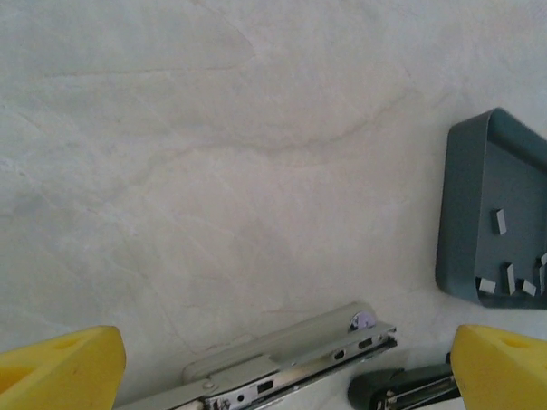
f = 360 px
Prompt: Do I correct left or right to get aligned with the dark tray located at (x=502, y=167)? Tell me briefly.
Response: Should be right.

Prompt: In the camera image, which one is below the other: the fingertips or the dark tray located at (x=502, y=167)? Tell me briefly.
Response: The fingertips appear below the dark tray located at (x=502, y=167) in the camera image.

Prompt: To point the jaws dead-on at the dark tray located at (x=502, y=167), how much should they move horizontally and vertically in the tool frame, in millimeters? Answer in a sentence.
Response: You'd move 251 millimeters to the right and 62 millimeters down.

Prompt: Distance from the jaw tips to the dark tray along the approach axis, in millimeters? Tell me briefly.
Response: 319 millimeters ahead.

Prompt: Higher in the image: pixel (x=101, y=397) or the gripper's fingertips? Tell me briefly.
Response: In the image, the gripper's fingertips appear higher than pixel (x=101, y=397).

